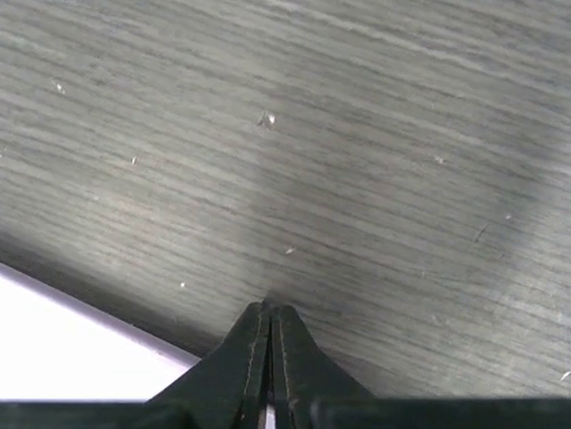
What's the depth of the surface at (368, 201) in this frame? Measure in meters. I'd estimate 0.142 m.
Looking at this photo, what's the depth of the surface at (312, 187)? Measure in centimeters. Maybe 14.4 cm.
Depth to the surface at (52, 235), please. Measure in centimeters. Roughly 15.8 cm.
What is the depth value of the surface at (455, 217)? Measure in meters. The depth is 0.139 m.
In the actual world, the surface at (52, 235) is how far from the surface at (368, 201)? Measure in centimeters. Close to 9.3 cm.
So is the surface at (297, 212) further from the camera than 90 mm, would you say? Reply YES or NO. YES
